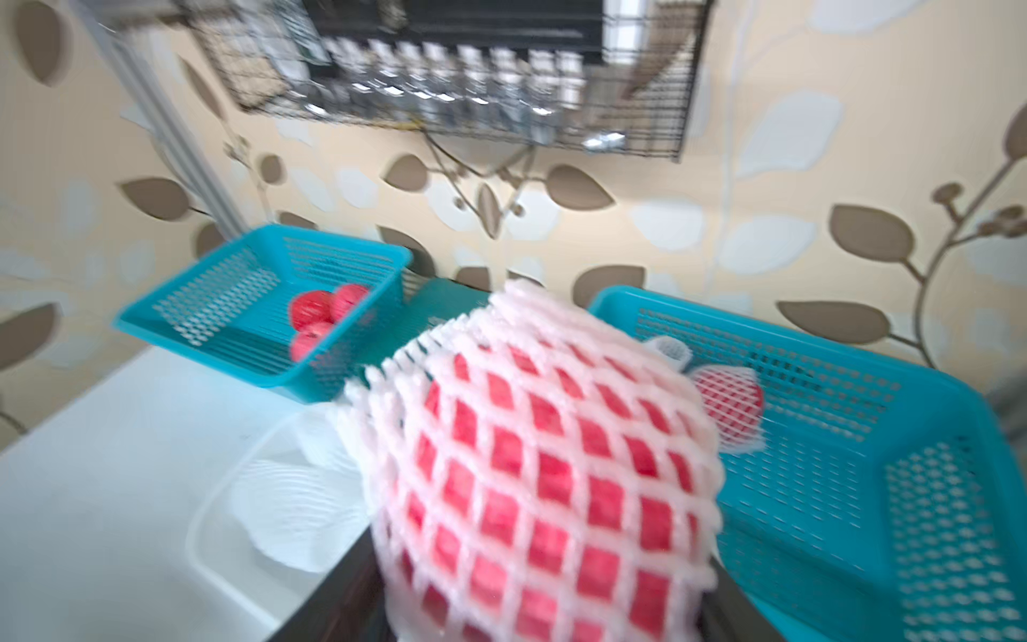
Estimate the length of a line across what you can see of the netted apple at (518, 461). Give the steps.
True size ≈ 7.7 cm
Edge pixels: (354, 461), (721, 461)
Size in the image = 721 - 354 = 367 px
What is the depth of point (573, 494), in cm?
6.2
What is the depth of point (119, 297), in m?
0.62
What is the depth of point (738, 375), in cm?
37.6
